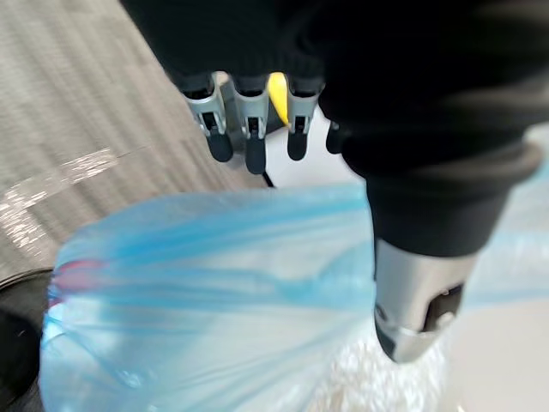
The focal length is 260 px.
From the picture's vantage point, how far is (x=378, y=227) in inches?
2.57

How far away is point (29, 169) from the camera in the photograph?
606 millimetres

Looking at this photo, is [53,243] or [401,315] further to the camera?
[53,243]

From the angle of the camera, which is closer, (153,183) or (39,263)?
(39,263)

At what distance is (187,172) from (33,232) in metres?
0.62

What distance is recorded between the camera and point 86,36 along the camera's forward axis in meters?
0.86

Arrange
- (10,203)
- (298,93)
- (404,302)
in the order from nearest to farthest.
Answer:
(404,302), (298,93), (10,203)

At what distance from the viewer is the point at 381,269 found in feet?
0.24

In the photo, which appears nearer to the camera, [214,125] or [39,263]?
[214,125]

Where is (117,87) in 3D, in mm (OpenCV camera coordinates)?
(-585, -448, 915)

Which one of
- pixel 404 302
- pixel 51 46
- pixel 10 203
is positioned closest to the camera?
pixel 404 302

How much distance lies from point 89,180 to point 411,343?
0.88m

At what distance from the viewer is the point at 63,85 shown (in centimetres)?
74.0

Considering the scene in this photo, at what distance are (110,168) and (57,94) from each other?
0.23 meters

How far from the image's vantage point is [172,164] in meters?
1.05

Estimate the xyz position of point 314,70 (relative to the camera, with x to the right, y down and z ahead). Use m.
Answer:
(0.008, -0.036, 0.065)

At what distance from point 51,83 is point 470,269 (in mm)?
1015

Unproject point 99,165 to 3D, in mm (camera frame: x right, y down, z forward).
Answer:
(-543, -144, 770)

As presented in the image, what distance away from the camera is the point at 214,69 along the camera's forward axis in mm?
73

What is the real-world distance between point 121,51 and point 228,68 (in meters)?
1.24

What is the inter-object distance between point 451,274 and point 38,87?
984 millimetres

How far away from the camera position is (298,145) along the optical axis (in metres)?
0.18

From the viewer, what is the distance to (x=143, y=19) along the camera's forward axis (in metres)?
0.06
